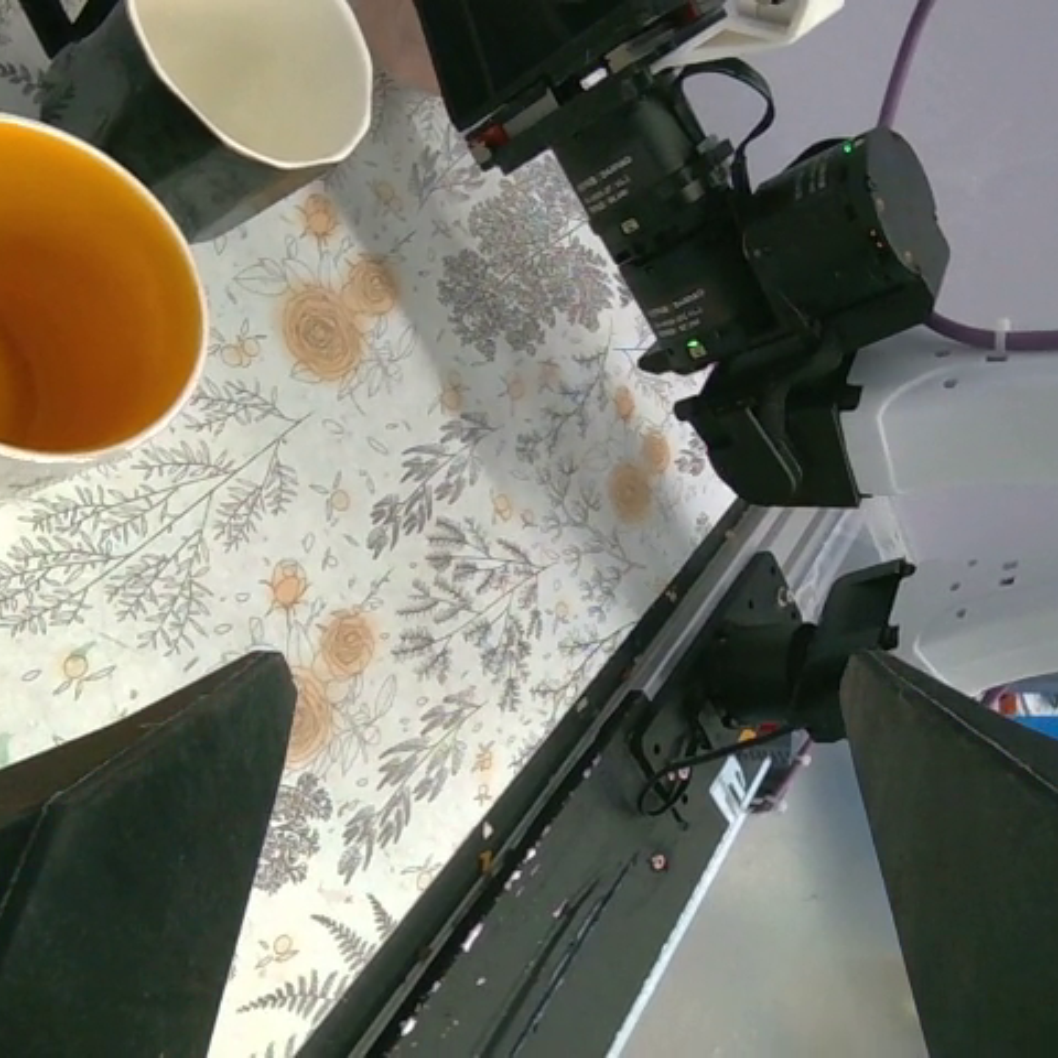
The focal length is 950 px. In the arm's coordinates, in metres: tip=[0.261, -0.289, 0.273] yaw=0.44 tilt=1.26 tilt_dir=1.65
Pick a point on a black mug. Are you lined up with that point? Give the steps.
Black mug: pixel (214, 89)
Where the gripper would land if lowered straight down: (16, 709)
Gap right in the image ≈ -0.001 m
Gap up in the image ≈ 0.186 m
Image right, in the arm's axes = (cos(yaw), sin(yaw)) = (cos(0.44), sin(0.44)) = (0.905, 0.426)
Image up, in the arm's axes = (-sin(yaw), cos(yaw)) = (-0.426, 0.905)
Move = gap right · image right + gap up · image up = -0.001 · (0.905, 0.426) + 0.186 · (-0.426, 0.905) = (-0.080, 0.168) m
Goal = tip + move = (0.261, -0.289) + (-0.080, 0.168) = (0.181, -0.121) m
Distance to move = √((-0.080)² + 0.168²) = 0.186 m
Lined up (within 0.02 m)? 0.186 ≥ 0.02, so no
